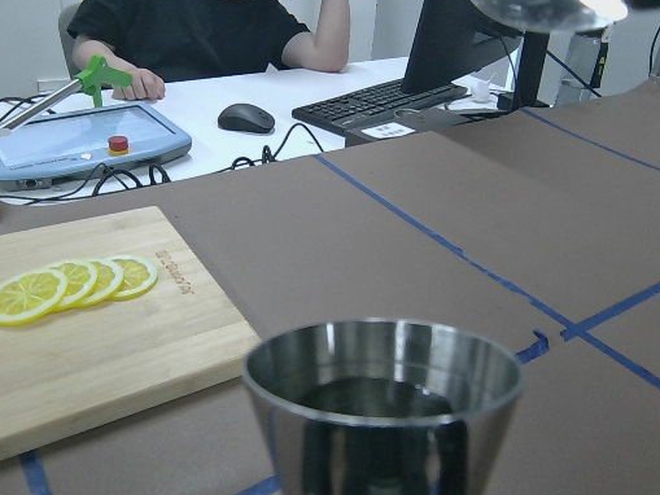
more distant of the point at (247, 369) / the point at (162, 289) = The point at (162, 289).
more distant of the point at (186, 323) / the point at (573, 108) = The point at (573, 108).
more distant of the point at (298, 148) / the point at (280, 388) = The point at (298, 148).
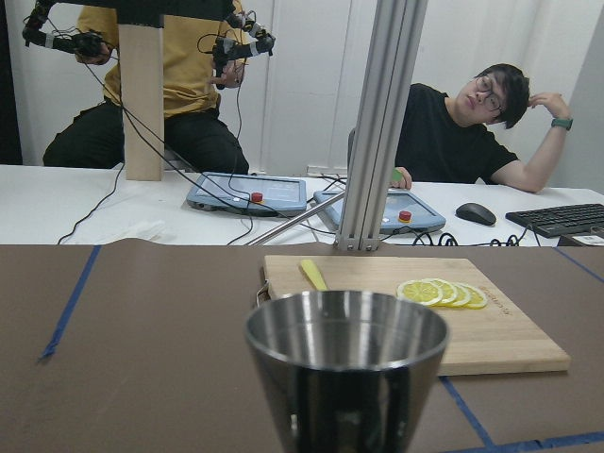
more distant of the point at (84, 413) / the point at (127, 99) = The point at (127, 99).
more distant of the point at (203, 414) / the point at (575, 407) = The point at (575, 407).
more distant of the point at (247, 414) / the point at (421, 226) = The point at (421, 226).
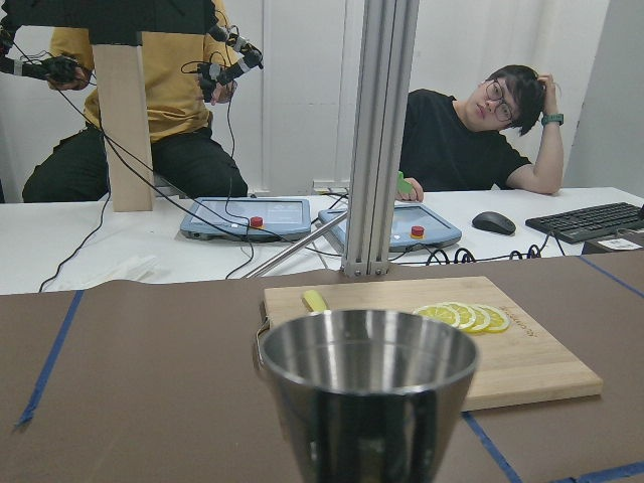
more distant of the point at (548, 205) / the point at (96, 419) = The point at (548, 205).
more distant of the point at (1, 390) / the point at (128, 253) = The point at (128, 253).
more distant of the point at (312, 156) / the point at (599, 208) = The point at (312, 156).
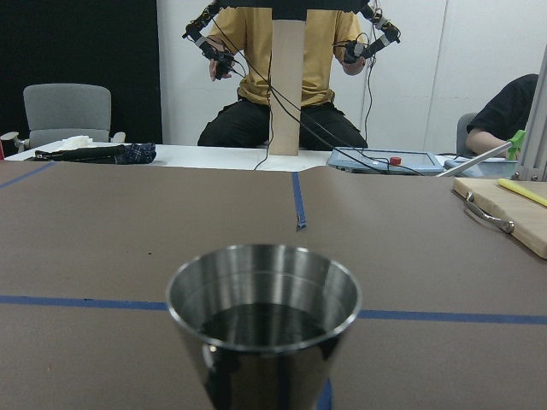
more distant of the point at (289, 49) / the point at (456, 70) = The point at (456, 70).
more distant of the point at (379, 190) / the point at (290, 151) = The point at (290, 151).
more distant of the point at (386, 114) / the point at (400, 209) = The point at (386, 114).
